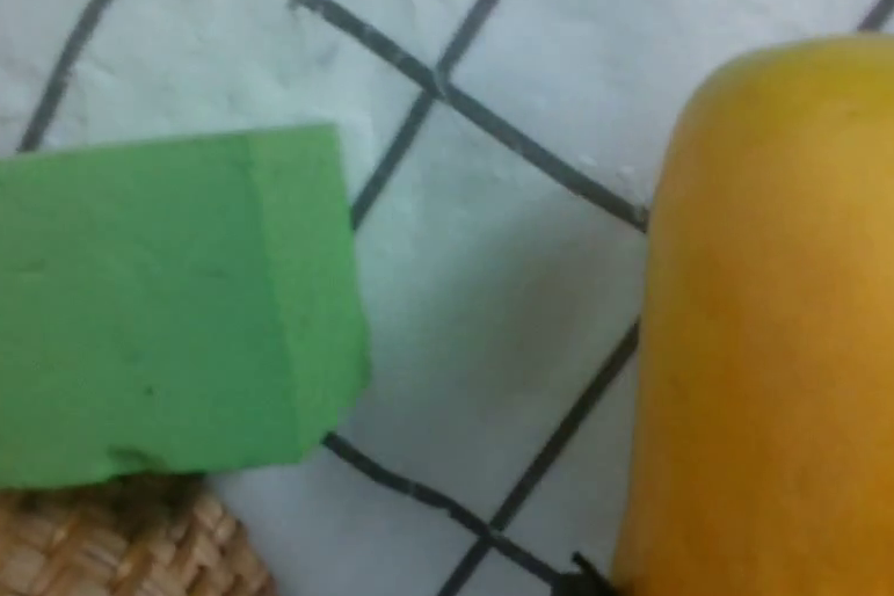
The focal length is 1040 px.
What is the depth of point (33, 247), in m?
0.10
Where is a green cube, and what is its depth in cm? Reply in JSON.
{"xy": [137, 311], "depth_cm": 10.0}
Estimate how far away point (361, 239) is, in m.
0.13
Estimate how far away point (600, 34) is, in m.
0.12
